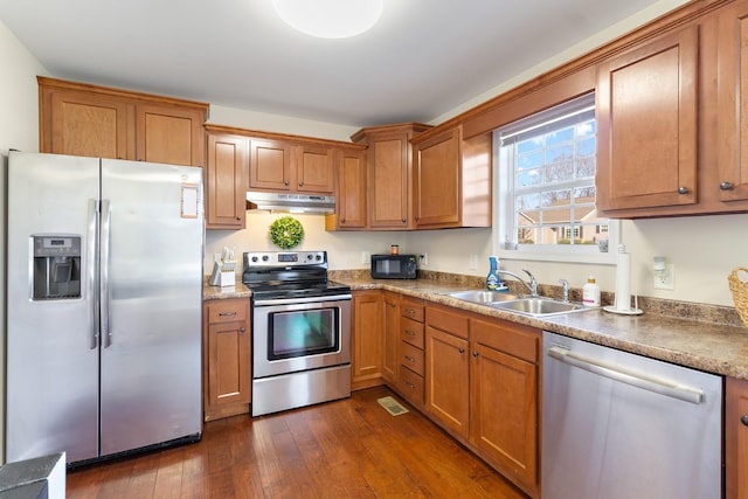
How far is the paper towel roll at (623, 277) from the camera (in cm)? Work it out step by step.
Opposite edges: (623, 244), (621, 310)
Actual size ≈ 32.7 cm
Size in the image = √((623 - 621)² + (310 - 244)²) = 66 px
Focal length ≈ 350 px
Distance from the camera = focal length × actual size / size in the image = 350 × 32.7 / 66 = 173.4 cm
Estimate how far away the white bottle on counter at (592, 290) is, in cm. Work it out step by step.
Opposite edges: (591, 277), (591, 306)
Actual size ≈ 16.4 cm
Size in the image = 306 - 277 = 29 px
Distance from the camera = focal length × actual size / size in the image = 350 × 16.4 / 29 = 197.9 cm
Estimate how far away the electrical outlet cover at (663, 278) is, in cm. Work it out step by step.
Opposite edges: (667, 262), (667, 290)
Actual size ≈ 13.6 cm
Size in the image = 290 - 262 = 28 px
Distance from the camera = focal length × actual size / size in the image = 350 × 13.6 / 28 = 170.0 cm
